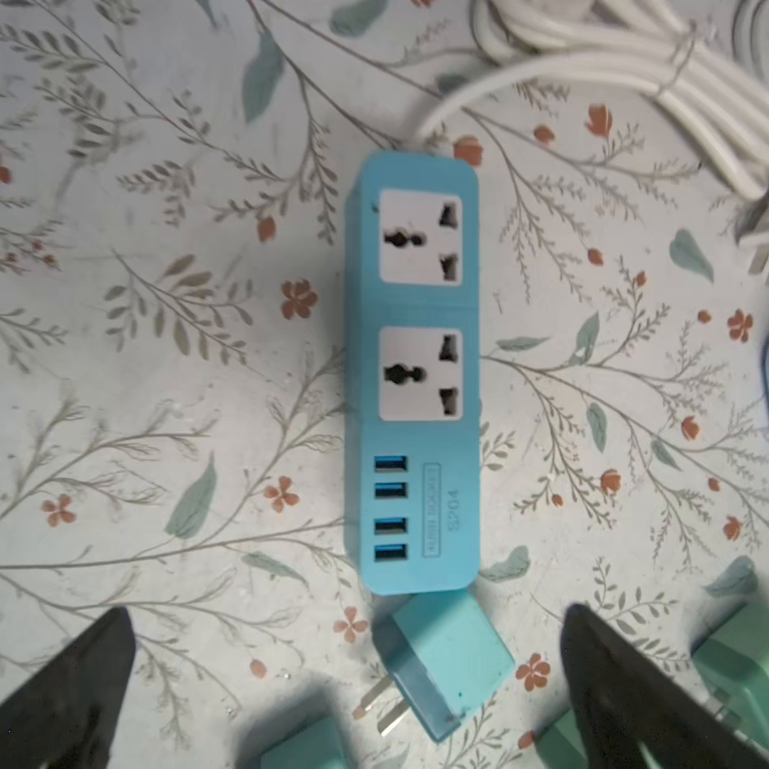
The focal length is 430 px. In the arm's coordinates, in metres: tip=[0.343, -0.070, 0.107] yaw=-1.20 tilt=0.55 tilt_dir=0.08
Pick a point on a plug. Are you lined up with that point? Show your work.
Plug: pixel (445, 658)
Where the gripper would land: (302, 523)
Error right in the image ~ 0.055 m
Error up in the image ~ -0.047 m
Image right, in the arm's axes = (cos(yaw), sin(yaw)) = (cos(-1.20), sin(-1.20)) = (0.362, -0.932)
Image up, in the arm's axes = (-sin(yaw), cos(yaw)) = (0.932, 0.362)
Move = error right * image right + error up * image up = 0.055 * (0.362, -0.932) + (-0.047) * (0.932, 0.362) = (-0.024, -0.068) m
Target = tip + move = (0.343, -0.070) + (-0.024, -0.068) = (0.319, -0.138) m
Distance to move = sqrt((-0.024)**2 + (-0.068)**2) = 0.072 m
Lined up (within 0.02 m)? 0.072 >= 0.02, so no
